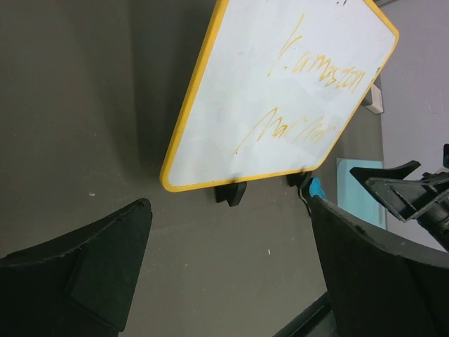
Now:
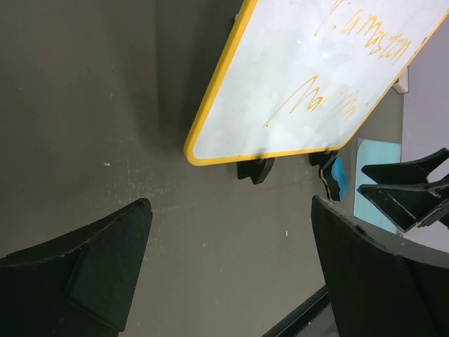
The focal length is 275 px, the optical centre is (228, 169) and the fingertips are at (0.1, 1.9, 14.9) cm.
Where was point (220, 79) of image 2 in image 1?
[185, 117]
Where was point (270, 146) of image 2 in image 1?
[243, 171]
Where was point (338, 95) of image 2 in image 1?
[302, 122]
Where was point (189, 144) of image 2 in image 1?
[164, 173]
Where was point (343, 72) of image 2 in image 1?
[303, 103]
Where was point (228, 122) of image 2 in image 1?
[198, 152]
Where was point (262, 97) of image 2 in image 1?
[227, 129]
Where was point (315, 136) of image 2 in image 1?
[287, 159]
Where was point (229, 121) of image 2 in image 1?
[199, 151]
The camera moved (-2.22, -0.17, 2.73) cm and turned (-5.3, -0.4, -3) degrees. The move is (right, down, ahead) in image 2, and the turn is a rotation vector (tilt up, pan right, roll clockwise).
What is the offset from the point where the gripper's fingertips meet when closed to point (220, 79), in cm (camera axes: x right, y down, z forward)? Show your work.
Same point in image 1: (185, 117)
Lens distortion: small
With the camera's turn undone = (185, 117) rotated by (5.3, 0.4, 3) degrees = (190, 88)
Shift in x = 190 - 220 = -30 px
Pixels from centre = 190 - 228 = -38 px
Depth = (focal length · move right - pixels from centre · move ahead) / shift = (275 · (-2.22) - (-38) · 2.73) / (-30) = (-610.5 - (-103.74)) / (-30) = -506.76 / (-30) = 16.9 cm
Right of the camera = (x - centre x) · depth / focal length = (220 - 228) · 16.9 / 275 = -0.5 cm
Down from the camera = (y - centre y) · depth / focal length = (79 - 169) · 16.9 / 275 = -5.5 cm
Offset = (right, down, depth) - fingertips = (-0.5, -5.5, 16.9) - (0.1, 1.9, 14.9) = (-0.6, -7.4, 2.0) cm
Between the fingers? no
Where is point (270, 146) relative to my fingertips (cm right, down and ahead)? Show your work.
Same point in image 1: (243, 171)
Lens distortion: small
With the camera's turn undone = (243, 171) rotated by (5.3, 0.4, 3) degrees = (246, 146)
Shift in x = 246 - 270 = -24 px
Pixels from centre = 246 - 228 = 18 px
Depth = (focal length · move right - pixels from centre · move ahead) / shift = (275 · (-2.22) - 18 · 2.73) / (-24) = (-610.5 - 49.14) / (-24) = -659.64 / (-24) = 27.5 cm
Right of the camera = (x - centre x) · depth / focal length = (270 - 228) · 27.5 / 275 = 4.2 cm
Down from the camera = (y - centre y) · depth / focal length = (146 - 169) · 27.5 / 275 = -2.3 cm
Offset = (right, down, depth) - fingertips = (4.2, -2.3, 27.5) - (0.1, 1.9, 14.9) = (4.1, -4.2, 12.6) cm
Between the fingers? no
